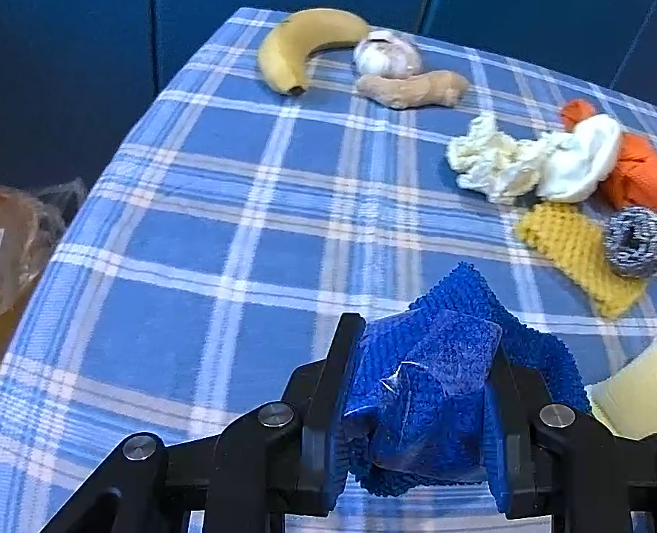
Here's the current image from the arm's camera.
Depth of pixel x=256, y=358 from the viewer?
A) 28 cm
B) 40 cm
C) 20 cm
C
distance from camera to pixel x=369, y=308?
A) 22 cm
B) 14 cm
A
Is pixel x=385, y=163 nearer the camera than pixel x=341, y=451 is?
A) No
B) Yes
A
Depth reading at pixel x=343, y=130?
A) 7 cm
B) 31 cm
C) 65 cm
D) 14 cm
B
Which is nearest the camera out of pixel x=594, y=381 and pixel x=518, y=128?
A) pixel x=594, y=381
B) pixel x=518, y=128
A
